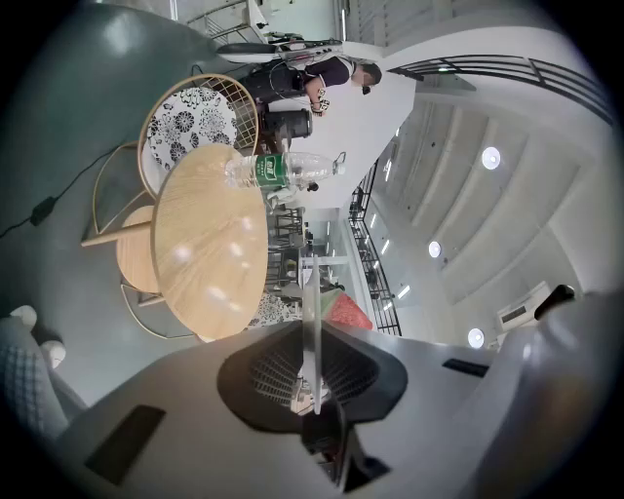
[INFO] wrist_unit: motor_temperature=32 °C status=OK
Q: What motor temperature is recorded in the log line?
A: The recorded motor temperature is 32 °C.
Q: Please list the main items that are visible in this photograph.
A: The main visible items are a plastic bottle, a wooden table, a floral-patterned chair, a person and dark railings.
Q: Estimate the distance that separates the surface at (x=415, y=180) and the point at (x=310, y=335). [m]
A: About 6.85 m apart.
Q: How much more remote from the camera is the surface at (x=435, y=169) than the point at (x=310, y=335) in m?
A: Depth difference is 3.70 m.
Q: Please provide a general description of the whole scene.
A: The photograph shows an indoor space with pale walls and a grey-green floor, seen sideways through a wide-angle lens. A clear bottle with a green label stands on a light wooden table, beside a chair with a black-and-white floral pattern. A person in dark clothing is visible in the background, and the gripper occupies the lower part of the view.
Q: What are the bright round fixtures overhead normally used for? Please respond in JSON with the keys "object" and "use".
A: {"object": "ceiling light", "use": "illuminating a room"}
